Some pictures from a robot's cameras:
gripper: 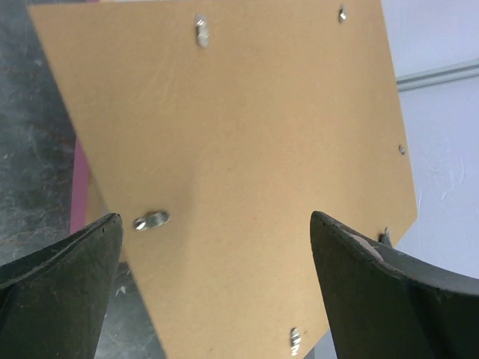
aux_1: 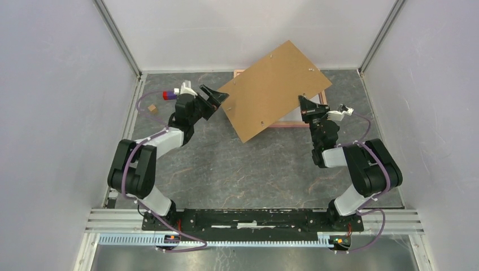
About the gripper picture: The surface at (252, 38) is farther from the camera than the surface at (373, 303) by 17 centimetres.
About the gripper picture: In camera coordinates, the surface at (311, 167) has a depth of 30 centimetres.
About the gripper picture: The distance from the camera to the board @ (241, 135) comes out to 24 centimetres.
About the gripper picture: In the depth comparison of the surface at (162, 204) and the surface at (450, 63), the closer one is the surface at (162, 204).
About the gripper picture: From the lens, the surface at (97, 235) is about 12 centimetres away.
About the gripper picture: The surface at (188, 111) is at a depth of 21 centimetres.
